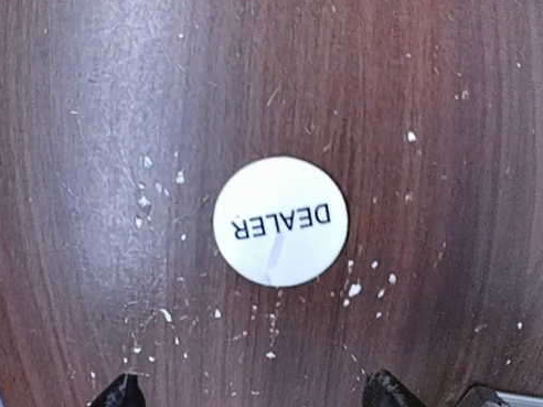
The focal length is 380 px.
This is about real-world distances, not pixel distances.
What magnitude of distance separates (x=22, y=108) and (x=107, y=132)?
0.137 feet

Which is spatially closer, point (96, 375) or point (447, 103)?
point (447, 103)

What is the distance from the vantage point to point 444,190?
0.132 m

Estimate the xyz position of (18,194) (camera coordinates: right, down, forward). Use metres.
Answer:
(-0.106, -0.003, 0.132)

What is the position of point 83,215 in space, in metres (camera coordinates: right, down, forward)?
(-0.074, 0.005, 0.134)

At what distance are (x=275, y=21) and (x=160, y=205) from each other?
0.255 ft

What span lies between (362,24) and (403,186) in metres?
0.060

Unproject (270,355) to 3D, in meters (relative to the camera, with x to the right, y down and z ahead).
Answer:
(0.000, 0.064, 0.148)

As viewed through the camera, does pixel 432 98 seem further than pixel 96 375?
No

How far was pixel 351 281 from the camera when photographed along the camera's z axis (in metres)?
0.140

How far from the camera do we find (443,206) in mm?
133

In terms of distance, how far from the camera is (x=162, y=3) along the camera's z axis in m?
0.116

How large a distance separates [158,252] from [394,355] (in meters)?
0.109

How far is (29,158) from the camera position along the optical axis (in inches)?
5.07

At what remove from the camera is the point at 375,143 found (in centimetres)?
12.8

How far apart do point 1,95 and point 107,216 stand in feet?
0.232

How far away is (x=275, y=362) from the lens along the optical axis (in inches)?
5.86

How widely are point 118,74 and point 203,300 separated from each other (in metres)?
0.092

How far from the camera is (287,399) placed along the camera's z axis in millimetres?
154

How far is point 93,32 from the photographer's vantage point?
4.65 inches
